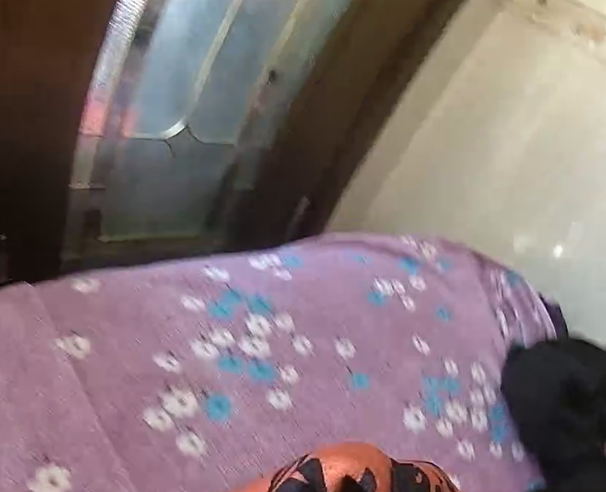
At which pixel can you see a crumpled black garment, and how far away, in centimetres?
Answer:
(600, 434), 32 cm
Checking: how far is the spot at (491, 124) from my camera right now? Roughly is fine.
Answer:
~81 cm
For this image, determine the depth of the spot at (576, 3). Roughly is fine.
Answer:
~67 cm
